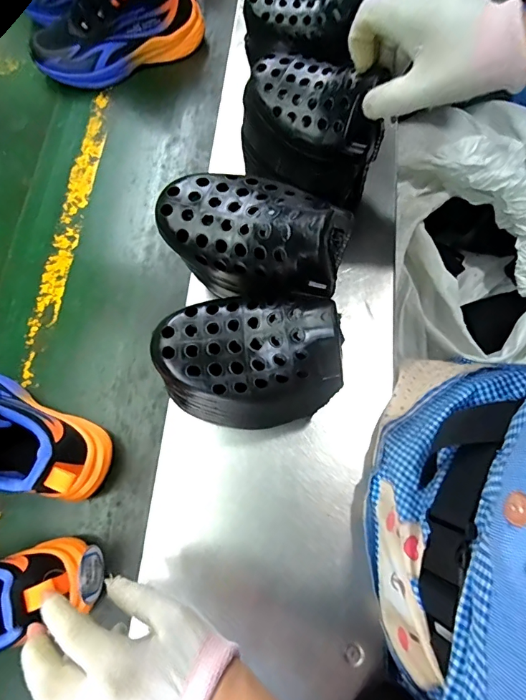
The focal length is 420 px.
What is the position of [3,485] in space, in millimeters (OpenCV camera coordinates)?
(-225, 118, 383)

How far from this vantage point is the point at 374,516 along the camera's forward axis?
38.7 cm

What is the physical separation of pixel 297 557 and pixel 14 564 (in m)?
0.250

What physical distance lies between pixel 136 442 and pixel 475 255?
89.8cm

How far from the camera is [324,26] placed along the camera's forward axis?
409mm

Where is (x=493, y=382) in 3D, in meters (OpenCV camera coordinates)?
(0.224, 0.032, 0.400)

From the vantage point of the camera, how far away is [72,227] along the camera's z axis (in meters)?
0.561

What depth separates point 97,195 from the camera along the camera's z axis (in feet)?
1.897

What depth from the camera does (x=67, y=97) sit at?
24.95 inches

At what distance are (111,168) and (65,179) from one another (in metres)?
0.062

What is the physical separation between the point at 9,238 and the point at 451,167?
756 millimetres

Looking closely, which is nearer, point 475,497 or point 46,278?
point 475,497

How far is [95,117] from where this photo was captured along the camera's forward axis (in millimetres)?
617

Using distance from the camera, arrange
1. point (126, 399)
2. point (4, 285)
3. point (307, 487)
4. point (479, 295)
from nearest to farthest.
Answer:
point (307, 487) < point (126, 399) < point (4, 285) < point (479, 295)

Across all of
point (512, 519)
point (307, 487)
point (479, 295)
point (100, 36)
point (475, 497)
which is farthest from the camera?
point (479, 295)

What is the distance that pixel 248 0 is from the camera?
438 mm

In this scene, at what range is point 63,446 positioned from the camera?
1.304 feet

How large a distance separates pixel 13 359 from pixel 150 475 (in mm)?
223

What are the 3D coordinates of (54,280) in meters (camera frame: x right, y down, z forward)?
(-0.257, -0.086, 0.537)

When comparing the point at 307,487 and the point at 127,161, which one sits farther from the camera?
the point at 127,161

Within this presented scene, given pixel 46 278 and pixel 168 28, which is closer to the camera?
pixel 46 278

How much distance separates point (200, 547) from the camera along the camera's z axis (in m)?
0.422

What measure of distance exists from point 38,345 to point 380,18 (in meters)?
0.476
